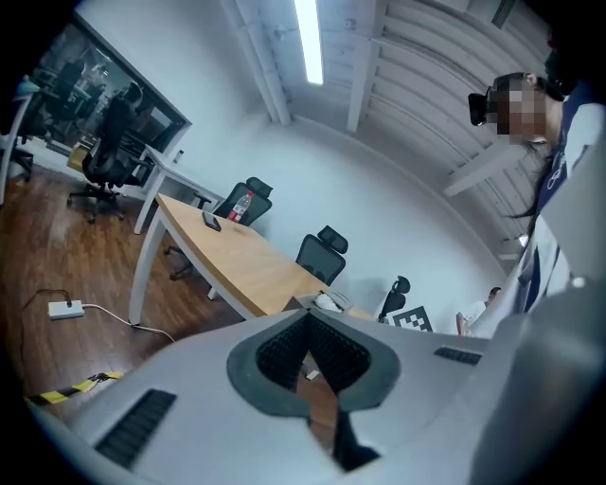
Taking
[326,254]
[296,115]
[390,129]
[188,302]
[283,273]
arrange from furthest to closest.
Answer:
[296,115]
[390,129]
[326,254]
[188,302]
[283,273]

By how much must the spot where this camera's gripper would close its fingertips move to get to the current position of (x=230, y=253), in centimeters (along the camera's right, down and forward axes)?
(-26.6, -0.9, 35.0)

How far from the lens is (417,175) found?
1.65m

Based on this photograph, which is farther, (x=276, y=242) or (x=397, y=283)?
(x=276, y=242)

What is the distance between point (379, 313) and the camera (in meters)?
1.68

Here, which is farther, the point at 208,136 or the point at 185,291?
the point at 208,136

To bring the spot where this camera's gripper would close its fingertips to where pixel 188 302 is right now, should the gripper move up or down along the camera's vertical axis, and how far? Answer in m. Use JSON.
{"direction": "down", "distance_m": 0.438}

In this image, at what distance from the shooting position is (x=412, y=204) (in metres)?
1.73

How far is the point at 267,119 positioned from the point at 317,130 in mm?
1016

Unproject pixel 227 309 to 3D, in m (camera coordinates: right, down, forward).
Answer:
(-0.718, 0.640, 1.158)

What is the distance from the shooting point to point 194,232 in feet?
1.29

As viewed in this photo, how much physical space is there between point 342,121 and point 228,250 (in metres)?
2.56

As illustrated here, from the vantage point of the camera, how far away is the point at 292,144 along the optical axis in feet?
6.79

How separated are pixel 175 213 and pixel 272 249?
64.5 centimetres

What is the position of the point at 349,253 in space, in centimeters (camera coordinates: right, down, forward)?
(58.7, 17.0, 182.4)

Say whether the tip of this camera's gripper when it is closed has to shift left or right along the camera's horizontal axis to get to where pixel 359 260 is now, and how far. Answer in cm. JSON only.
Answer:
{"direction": "right", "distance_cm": 70.3}

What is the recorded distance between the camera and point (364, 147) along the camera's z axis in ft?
6.08

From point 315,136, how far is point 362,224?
160.6 centimetres

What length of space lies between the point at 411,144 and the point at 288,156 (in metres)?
1.90

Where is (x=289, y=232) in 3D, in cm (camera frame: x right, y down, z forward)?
(-21.9, -10.9, 195.1)

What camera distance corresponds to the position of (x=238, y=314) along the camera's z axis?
46.51 inches

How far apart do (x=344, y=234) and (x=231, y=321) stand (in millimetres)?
1604

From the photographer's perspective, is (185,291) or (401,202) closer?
(185,291)

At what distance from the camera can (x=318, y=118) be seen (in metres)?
1.95

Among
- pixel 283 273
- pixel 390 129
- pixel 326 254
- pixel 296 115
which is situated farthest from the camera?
pixel 296 115

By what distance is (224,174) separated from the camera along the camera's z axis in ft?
7.11

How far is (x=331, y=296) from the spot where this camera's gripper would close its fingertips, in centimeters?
47.0
